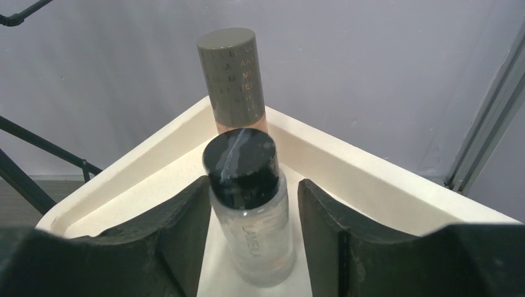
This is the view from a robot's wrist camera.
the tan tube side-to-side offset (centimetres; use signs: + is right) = -1.0
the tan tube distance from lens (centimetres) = 13.5
